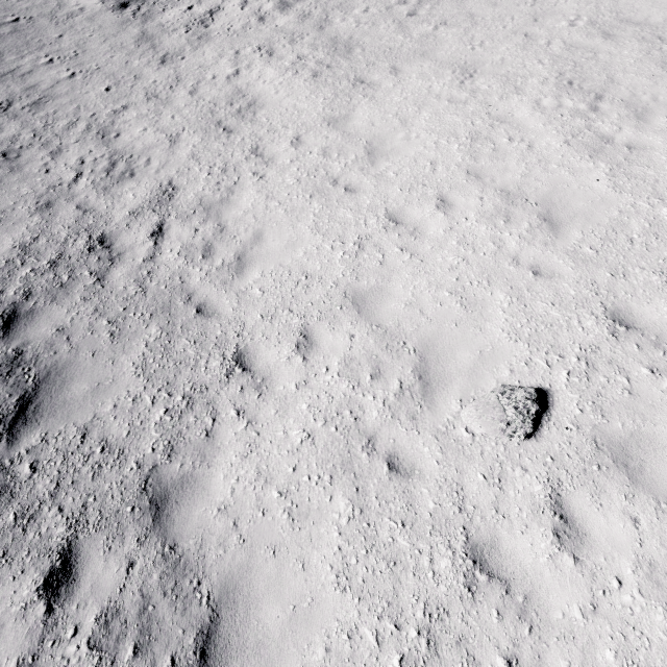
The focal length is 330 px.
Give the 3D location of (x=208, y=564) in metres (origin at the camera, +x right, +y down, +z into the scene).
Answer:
(-1.49, 2.76, 3.98)

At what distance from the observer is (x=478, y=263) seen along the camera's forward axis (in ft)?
19.9

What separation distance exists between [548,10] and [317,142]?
31.0 ft

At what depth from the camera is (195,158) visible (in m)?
8.27

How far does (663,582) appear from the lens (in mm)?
3607

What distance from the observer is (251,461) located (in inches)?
181

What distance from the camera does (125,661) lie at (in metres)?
3.49

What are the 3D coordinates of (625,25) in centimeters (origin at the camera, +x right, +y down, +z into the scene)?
(846, -891, 965)

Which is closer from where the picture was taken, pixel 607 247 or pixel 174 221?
pixel 607 247

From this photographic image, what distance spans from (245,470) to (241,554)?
0.96m

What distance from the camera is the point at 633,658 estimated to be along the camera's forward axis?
334cm

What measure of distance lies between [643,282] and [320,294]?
5363mm

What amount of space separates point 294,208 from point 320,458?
5.21 metres

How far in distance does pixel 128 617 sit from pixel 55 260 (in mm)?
6163

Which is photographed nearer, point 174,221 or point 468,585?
point 468,585

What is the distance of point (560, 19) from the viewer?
407 inches

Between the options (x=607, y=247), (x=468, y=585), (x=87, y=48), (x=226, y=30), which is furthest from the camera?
(x=226, y=30)

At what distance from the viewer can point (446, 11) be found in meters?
11.4

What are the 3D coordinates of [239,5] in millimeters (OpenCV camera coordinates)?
(-3681, -12792, 13016)

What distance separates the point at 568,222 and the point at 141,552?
28.1 feet

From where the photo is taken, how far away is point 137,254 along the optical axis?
6.66m

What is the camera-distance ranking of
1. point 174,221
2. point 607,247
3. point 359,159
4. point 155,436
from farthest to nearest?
point 359,159 → point 174,221 → point 607,247 → point 155,436

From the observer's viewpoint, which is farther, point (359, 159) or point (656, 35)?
point (656, 35)
